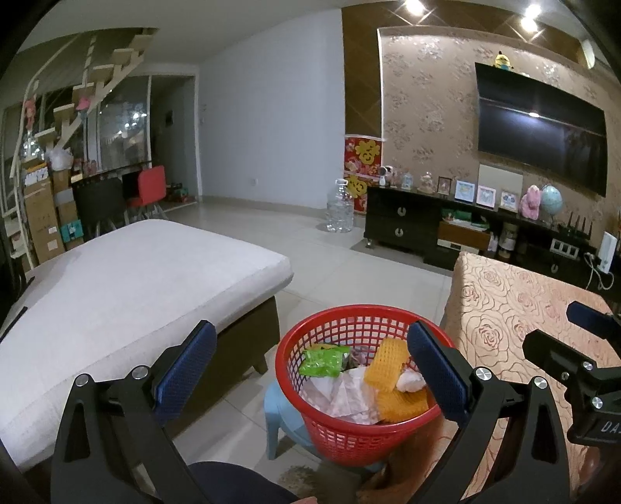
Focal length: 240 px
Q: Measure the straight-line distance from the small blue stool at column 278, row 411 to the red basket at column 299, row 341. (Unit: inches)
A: 6.8 in
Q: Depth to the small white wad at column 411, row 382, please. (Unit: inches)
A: 9.9 in
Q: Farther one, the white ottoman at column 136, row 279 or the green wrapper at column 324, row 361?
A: the white ottoman
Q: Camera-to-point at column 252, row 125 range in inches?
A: 94.3 in
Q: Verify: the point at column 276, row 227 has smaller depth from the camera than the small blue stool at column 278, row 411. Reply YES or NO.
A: NO
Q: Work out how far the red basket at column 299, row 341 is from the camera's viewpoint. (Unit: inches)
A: 11.6 in
